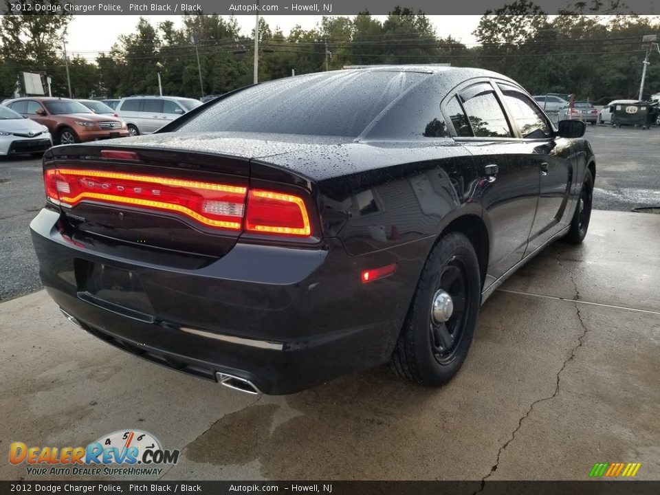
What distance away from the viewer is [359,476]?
72.8 inches

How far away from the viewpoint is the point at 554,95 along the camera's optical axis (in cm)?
2973

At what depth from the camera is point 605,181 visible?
862 cm

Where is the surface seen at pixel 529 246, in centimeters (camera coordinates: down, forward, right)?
(-1, 331, 132)

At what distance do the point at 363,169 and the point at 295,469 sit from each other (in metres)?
1.14

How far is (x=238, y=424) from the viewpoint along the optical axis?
2148 mm

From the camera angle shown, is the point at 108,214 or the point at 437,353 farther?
the point at 437,353

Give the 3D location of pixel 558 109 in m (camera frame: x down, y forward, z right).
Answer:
(-7.08, 25.73, 11.74)

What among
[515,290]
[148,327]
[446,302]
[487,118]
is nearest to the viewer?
[148,327]

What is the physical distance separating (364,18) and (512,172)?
78.8 metres

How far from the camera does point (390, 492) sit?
5.81 ft

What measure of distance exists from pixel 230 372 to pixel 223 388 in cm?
82

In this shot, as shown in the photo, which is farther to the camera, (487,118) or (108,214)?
(487,118)

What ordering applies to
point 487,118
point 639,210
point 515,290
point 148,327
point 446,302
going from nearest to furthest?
point 148,327, point 446,302, point 487,118, point 515,290, point 639,210

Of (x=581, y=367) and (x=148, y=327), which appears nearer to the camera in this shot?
(x=148, y=327)

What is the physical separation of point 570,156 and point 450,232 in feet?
7.04

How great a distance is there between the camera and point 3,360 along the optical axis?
106 inches

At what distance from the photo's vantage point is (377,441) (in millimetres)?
2039

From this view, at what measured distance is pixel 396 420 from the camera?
2.17 m

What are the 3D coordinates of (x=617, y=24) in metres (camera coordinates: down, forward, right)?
(-26.15, 58.75, 33.64)

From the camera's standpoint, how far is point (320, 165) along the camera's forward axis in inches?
66.1

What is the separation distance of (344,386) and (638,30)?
224 feet

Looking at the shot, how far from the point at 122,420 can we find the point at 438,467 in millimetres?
1343
